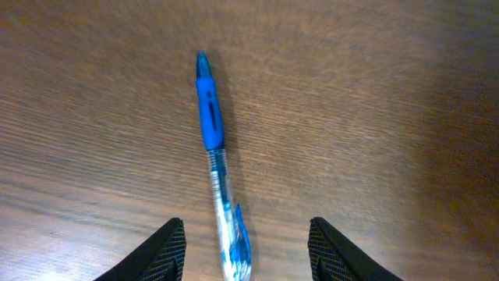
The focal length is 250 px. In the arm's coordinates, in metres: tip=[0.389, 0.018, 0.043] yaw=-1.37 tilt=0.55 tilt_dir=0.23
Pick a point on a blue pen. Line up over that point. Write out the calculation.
Blue pen: at (232, 234)
Spot straight below the gripper: (249, 208)
Error right in the image ≈ -0.009 m
Error up in the image ≈ -0.014 m
Image right, in the arm's axes = (cos(yaw), sin(yaw)) = (cos(-1.37), sin(-1.37)) = (0.199, -0.980)
Image up, in the arm's axes = (-sin(yaw), cos(yaw)) = (0.980, 0.199)
Move = error right × image right + error up × image up = -0.009 × (0.199, -0.980) + (-0.014) × (0.980, 0.199) = (-0.016, 0.006) m
Target = tip + move = (0.389, 0.018) + (-0.016, 0.006) = (0.373, 0.024) m
Length of the move = √((-0.016)² + 0.006²) = 0.017 m
Lined up before moving (within 0.02 m)? 0.017 < 0.02, so yes
